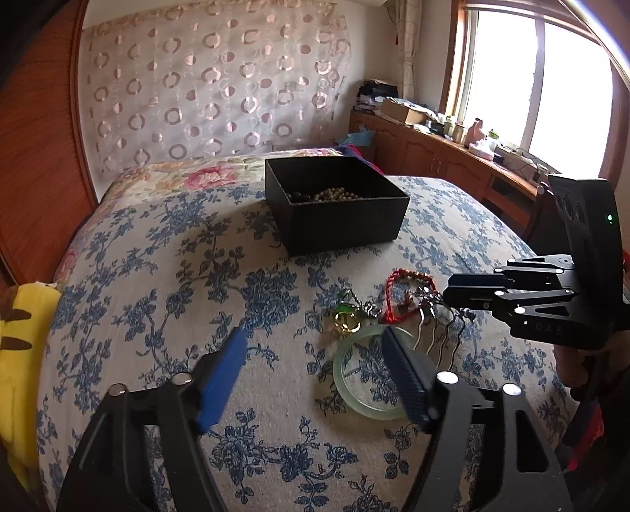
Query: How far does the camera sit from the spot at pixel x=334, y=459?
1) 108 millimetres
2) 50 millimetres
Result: 1
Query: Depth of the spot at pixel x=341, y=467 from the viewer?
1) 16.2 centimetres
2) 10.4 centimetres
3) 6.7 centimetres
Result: 2
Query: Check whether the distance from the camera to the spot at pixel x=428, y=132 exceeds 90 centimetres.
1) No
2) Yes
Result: 2
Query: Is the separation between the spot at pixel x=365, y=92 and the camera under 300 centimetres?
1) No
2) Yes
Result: 2
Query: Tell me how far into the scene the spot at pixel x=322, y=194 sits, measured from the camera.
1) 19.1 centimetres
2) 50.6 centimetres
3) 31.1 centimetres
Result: 3
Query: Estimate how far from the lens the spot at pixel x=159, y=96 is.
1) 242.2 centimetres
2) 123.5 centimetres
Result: 2
